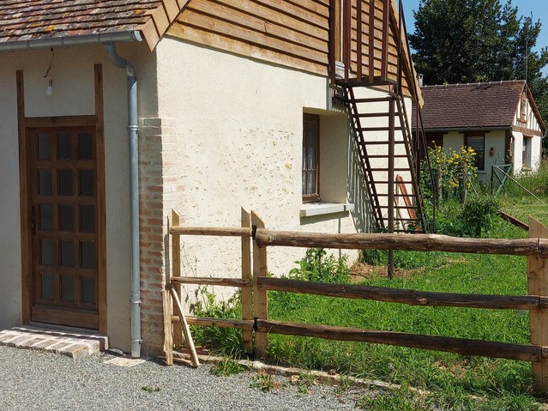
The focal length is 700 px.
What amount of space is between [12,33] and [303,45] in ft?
13.5

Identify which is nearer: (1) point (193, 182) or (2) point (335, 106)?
(1) point (193, 182)

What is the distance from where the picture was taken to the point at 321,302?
8.17 m

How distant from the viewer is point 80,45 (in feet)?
22.9

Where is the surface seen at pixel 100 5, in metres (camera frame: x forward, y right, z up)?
(6.98, -1.73, 1.99)

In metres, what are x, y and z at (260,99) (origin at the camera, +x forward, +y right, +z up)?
(8.73, -0.17, 1.31)

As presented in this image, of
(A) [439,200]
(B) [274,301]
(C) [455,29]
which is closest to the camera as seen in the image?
(B) [274,301]

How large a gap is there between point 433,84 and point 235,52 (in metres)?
32.7

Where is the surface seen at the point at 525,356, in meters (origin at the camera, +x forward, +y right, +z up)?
(5.35, 1.89, -1.14)

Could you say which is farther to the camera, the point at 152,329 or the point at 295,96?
the point at 295,96

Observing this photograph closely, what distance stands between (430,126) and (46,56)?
2463 centimetres

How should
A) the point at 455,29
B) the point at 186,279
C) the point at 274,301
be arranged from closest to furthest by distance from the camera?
1. the point at 186,279
2. the point at 274,301
3. the point at 455,29

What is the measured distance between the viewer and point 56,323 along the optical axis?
757 centimetres

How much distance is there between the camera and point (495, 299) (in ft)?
18.1

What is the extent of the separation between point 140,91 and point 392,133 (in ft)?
16.8

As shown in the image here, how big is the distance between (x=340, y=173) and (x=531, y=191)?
1630 centimetres

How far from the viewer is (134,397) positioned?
561 cm

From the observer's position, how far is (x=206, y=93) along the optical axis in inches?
299

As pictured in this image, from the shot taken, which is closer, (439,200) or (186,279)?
(186,279)

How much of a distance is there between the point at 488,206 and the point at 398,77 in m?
3.47

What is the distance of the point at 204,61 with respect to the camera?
7.55m

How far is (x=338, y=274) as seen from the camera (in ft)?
32.2

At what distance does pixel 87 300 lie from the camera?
7.47 metres
